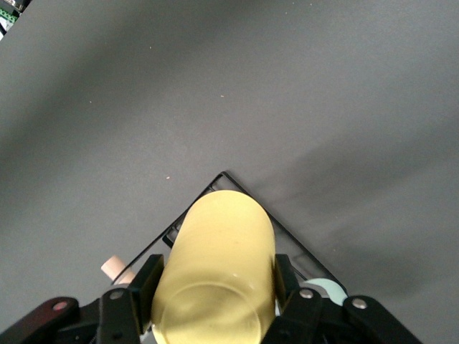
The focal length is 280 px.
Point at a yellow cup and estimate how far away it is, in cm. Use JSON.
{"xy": [214, 297], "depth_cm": 12.1}
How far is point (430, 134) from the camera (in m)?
0.307
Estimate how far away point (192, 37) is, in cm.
33.6
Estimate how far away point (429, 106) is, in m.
0.302
